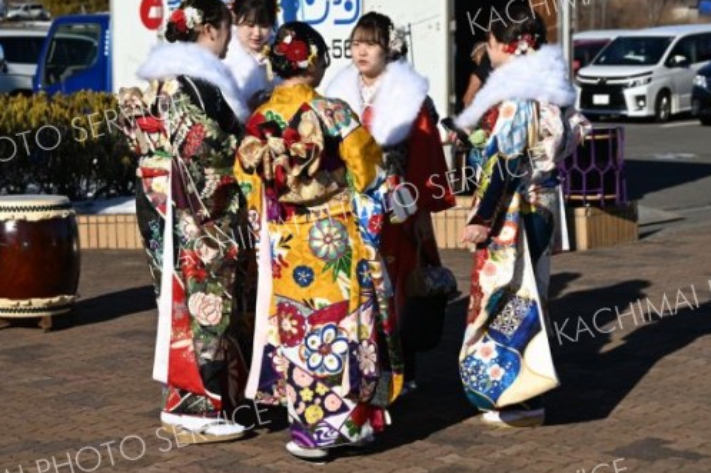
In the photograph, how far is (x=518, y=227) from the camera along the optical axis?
266 inches

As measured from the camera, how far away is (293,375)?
6313 mm

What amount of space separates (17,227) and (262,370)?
3033 millimetres

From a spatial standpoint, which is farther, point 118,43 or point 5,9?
point 5,9

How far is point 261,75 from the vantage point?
7.04m

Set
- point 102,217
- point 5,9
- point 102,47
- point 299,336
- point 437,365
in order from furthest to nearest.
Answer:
point 5,9 > point 102,47 > point 102,217 > point 437,365 > point 299,336

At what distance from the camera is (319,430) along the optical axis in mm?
6283

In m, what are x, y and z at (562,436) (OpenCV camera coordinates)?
(0.89, 0.86, 6.77)

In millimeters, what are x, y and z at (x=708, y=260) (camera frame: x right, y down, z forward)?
(2571, 177, 11441)

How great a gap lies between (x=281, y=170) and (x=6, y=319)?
3.66 metres

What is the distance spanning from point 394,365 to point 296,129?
1085mm

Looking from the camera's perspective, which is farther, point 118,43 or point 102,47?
point 102,47

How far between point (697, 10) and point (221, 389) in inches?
1922

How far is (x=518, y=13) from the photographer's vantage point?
6.84 metres

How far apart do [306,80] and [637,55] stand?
22375mm

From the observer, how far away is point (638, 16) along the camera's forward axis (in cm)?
5302

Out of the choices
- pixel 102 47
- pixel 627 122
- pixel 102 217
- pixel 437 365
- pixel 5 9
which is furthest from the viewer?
pixel 5 9

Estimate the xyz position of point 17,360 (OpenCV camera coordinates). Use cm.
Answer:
(-180, 66, 839)

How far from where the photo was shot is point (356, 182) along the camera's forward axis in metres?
6.18

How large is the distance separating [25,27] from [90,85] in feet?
48.0

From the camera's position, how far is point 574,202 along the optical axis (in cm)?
1225

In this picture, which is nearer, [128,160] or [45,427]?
[45,427]

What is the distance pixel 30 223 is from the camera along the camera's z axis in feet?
29.9
